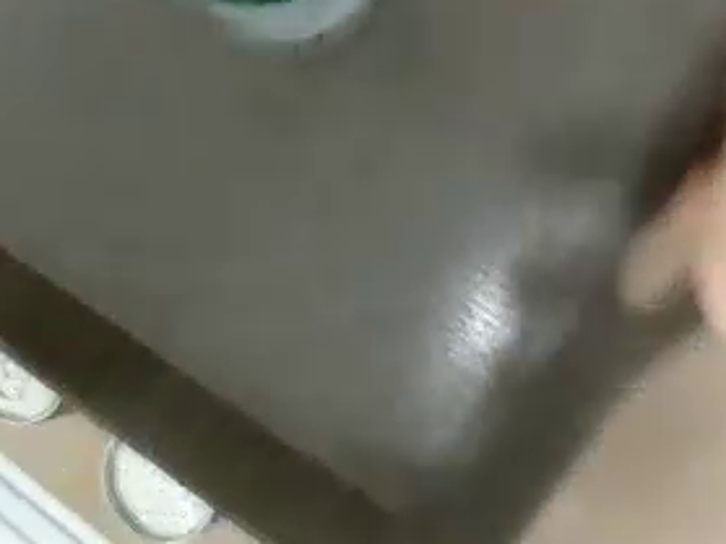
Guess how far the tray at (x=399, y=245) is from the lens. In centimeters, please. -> Its depth is about 32.6 centimeters.
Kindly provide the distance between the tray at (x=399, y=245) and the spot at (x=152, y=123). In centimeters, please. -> approx 10.4 centimeters
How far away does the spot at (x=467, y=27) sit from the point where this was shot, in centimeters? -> Close to 31.2 centimeters.
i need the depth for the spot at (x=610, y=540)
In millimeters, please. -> Close to 441 millimeters.
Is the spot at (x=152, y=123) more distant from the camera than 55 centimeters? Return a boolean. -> false
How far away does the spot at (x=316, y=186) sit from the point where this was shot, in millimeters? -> About 332 millimeters.
